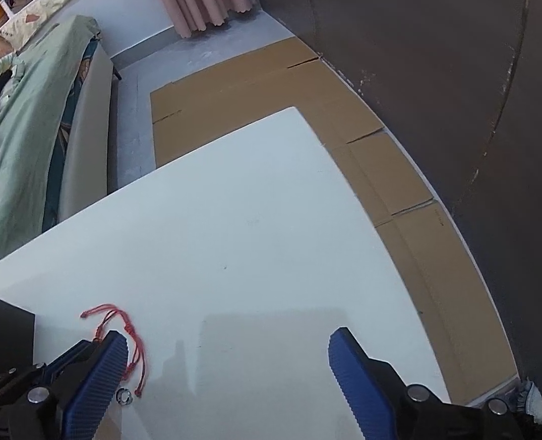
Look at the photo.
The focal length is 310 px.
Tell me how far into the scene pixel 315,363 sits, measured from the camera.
17.0 centimeters.
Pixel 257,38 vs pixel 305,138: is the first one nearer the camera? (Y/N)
N.
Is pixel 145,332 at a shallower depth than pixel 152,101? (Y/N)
Y.
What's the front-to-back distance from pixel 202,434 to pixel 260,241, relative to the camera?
6.1 centimeters.
